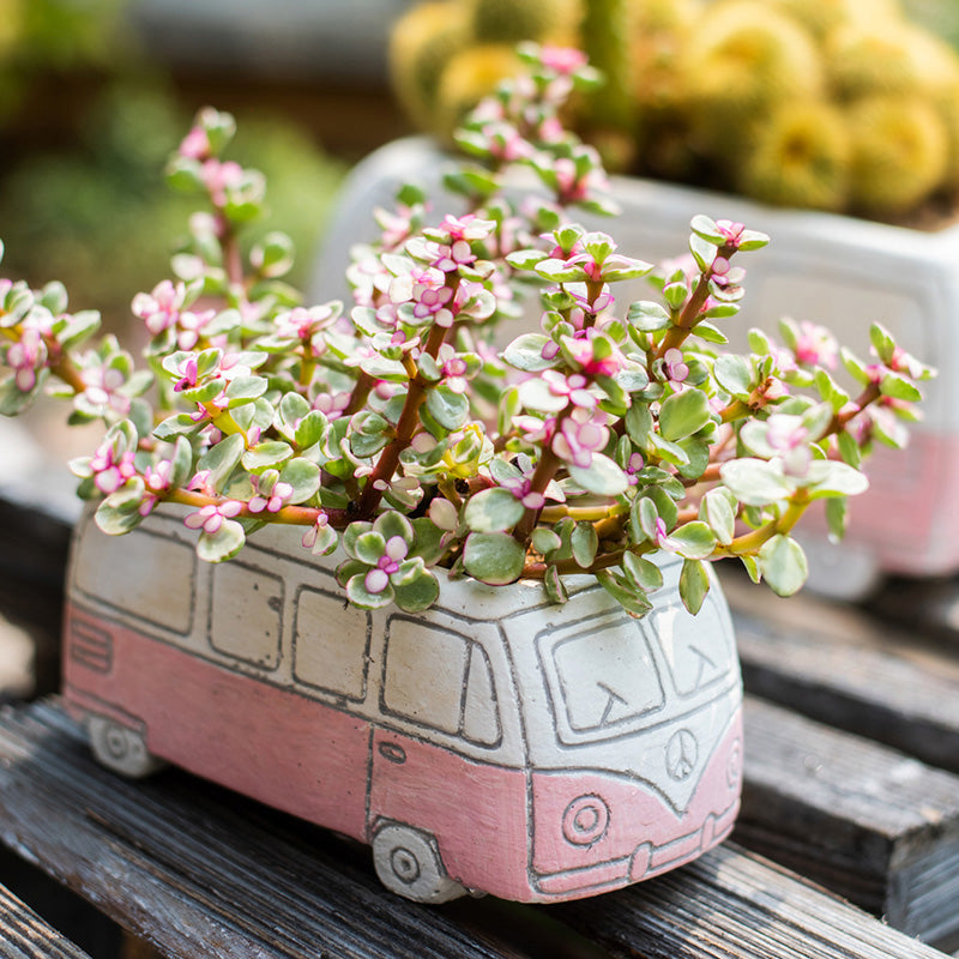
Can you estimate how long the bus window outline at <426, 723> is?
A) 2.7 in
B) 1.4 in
B

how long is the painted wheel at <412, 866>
0.9 in.

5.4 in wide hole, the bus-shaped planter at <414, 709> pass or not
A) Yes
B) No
A

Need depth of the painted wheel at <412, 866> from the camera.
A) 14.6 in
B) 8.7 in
A

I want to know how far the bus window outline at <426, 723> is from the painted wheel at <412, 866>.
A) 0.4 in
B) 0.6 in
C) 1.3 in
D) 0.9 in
C

